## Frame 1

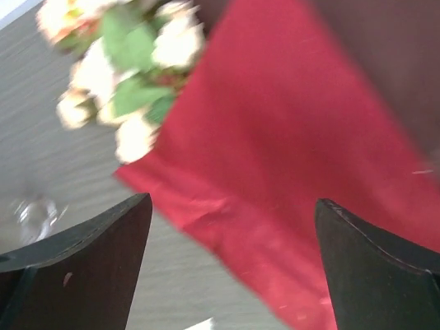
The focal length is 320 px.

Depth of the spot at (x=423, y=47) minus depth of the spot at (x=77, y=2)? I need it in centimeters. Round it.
-8 cm
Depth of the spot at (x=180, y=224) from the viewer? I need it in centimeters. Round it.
34 cm
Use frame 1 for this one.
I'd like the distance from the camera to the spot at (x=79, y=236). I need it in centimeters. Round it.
10 cm
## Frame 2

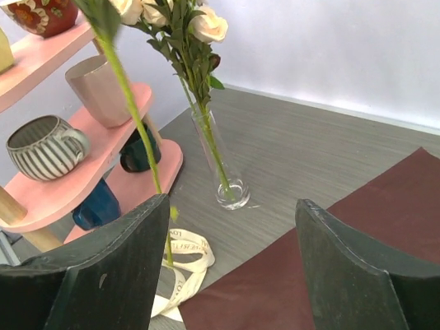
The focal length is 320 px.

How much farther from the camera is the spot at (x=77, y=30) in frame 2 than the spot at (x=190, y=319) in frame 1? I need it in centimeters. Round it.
16 cm
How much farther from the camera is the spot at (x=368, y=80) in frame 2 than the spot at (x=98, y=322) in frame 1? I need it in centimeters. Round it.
59 cm
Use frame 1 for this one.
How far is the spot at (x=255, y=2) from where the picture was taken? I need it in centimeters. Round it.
20 cm
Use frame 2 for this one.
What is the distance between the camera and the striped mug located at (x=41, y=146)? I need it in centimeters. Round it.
48 cm
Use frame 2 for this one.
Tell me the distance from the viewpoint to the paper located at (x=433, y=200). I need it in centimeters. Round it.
51 cm
